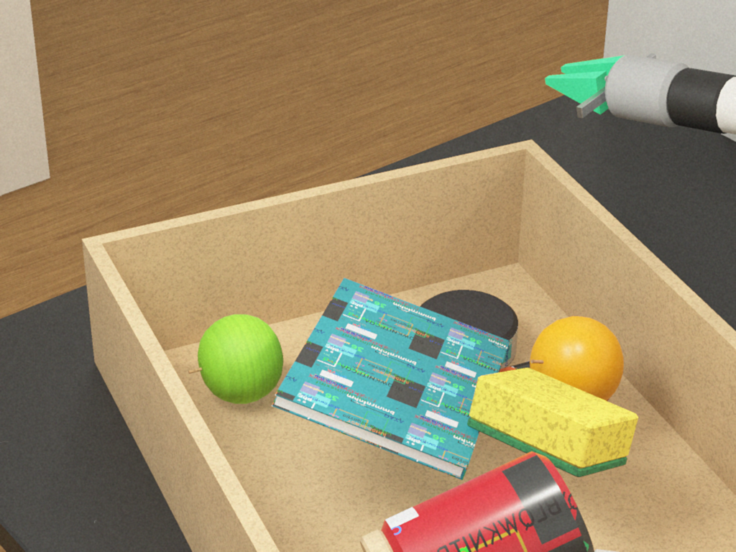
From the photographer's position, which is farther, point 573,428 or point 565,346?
point 565,346

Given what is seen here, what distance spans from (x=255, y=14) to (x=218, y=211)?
2.111 metres

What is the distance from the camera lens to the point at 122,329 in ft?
4.078

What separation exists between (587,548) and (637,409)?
303 millimetres

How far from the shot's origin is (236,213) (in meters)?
1.342

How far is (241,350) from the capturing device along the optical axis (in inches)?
50.55

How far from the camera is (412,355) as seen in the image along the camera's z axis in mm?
1250

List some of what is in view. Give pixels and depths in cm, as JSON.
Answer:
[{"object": "sponge", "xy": [553, 421], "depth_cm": 113.7}]

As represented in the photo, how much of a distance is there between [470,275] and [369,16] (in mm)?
1986

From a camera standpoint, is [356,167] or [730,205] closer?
[730,205]

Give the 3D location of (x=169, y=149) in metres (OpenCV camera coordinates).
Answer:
(-0.348, -0.223, 2.942)

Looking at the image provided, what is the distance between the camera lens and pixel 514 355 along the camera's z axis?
1371 mm

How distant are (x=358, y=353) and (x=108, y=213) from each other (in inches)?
63.01

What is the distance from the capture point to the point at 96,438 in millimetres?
1295

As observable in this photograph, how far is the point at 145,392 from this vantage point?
1218mm

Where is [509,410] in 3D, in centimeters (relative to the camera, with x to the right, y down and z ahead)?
(9.8, 9.3, 115.9)

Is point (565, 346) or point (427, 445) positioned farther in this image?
point (565, 346)

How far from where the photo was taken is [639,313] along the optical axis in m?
1.315
